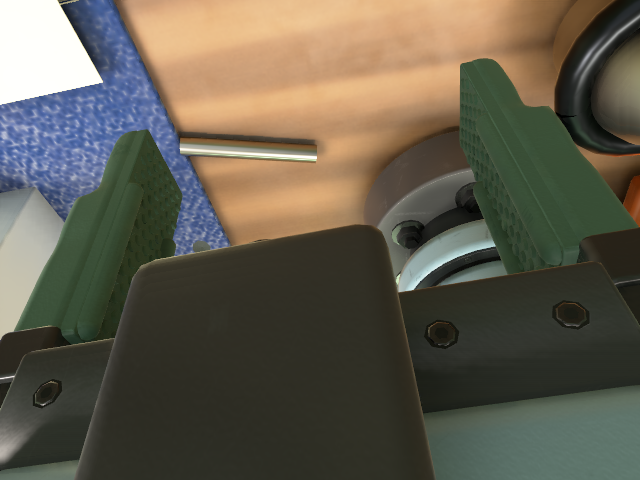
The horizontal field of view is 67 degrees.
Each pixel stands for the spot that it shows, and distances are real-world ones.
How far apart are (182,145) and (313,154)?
0.096 metres

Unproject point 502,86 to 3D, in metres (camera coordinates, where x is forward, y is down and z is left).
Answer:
(0.126, -0.040, -0.047)

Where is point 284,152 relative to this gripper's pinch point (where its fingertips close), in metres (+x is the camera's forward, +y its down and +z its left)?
(0.205, -0.031, 0.023)

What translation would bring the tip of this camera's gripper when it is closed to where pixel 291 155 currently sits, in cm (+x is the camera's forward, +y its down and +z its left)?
(20.6, -2.9, 1.7)

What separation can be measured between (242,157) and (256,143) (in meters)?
0.015

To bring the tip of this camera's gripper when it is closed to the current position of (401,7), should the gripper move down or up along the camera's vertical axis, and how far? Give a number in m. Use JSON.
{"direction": "up", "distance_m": 0.111}

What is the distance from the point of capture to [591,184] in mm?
96

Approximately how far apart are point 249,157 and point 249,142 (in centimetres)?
1.1

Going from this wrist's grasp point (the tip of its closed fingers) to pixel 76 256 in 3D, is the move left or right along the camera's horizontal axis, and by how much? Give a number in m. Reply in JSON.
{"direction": "left", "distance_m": 0.052}

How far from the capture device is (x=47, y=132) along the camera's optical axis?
0.345 m

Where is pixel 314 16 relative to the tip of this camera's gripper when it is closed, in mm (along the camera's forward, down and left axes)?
(148, -106, 0)

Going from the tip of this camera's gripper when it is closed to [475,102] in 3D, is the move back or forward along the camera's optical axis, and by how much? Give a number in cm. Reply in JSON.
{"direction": "back", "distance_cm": 2.6}

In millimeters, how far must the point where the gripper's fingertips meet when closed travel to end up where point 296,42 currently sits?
185

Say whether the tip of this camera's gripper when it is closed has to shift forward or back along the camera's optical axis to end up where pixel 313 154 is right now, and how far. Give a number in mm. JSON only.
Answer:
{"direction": "forward", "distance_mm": 207}

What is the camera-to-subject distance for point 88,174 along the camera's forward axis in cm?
37.2

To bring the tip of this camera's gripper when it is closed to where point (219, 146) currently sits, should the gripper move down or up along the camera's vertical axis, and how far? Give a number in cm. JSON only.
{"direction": "up", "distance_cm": 3.5}

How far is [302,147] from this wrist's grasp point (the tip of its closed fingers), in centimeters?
21.0

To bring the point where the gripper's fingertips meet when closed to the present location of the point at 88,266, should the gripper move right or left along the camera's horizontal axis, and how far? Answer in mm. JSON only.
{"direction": "left", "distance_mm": 49}

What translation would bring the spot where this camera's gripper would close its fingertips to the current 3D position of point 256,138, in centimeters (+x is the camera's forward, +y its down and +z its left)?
(21.0, -4.3, 4.4)

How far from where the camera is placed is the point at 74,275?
0.353ft
